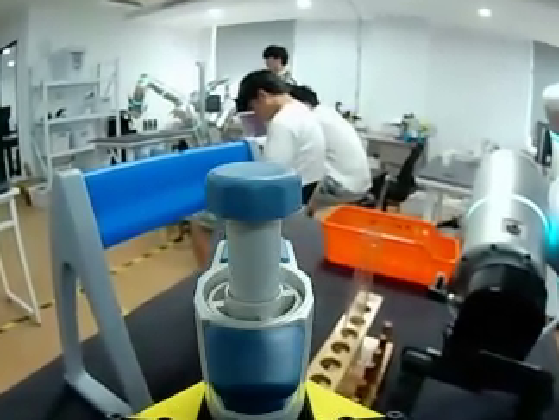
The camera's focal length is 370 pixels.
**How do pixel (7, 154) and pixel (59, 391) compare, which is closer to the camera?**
Pixel (59, 391).

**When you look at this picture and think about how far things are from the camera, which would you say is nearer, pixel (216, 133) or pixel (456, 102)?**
Pixel (216, 133).

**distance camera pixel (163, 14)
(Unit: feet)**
About 15.4 feet.

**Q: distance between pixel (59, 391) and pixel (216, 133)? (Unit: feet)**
About 10.0 feet.

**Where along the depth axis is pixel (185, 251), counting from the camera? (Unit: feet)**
About 8.6 feet.

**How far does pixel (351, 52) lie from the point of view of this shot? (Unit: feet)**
About 16.7 feet.

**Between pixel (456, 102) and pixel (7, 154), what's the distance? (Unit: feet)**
About 21.7 feet.

